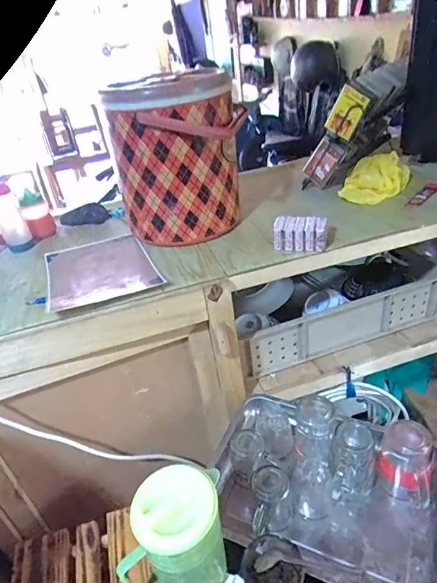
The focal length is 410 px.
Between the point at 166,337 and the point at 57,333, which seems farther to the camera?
the point at 166,337

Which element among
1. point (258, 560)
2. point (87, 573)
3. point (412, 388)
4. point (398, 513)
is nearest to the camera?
point (258, 560)

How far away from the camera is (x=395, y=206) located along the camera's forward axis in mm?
925

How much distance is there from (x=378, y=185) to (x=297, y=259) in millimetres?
342

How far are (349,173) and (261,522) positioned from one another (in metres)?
0.797

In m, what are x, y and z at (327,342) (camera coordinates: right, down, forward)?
(0.270, 0.125, 1.011)

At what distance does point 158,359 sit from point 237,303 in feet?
1.526

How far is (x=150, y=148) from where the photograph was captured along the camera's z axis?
0.788m

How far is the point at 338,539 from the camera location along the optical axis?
629mm

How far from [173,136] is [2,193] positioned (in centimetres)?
43.8

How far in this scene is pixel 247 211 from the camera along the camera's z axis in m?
1.107

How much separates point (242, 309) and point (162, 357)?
1.534 ft

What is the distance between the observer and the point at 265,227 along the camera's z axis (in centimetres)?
92.7

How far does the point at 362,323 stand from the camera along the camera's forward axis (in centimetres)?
101.3

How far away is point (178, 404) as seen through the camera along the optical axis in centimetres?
92.3

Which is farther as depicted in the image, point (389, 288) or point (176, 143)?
point (389, 288)

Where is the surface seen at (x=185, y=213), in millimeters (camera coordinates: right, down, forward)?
(-69, -162, 856)

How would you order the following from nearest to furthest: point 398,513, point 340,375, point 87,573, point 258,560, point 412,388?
point 258,560 < point 398,513 < point 87,573 < point 340,375 < point 412,388

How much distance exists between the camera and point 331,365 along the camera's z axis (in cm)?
99.8

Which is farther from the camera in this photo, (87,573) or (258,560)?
(87,573)

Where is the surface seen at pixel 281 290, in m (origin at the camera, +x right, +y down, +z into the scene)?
(0.191, -0.003, 1.233)

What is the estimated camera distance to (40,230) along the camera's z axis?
3.375ft

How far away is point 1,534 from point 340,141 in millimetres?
1187
